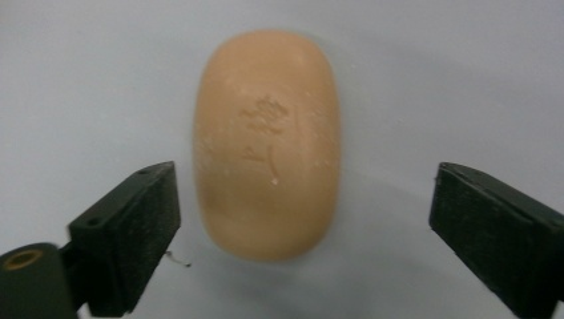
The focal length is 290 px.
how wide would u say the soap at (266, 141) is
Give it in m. 0.056 meters wide.
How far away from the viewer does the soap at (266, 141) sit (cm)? The depth is 10.4 centimeters.
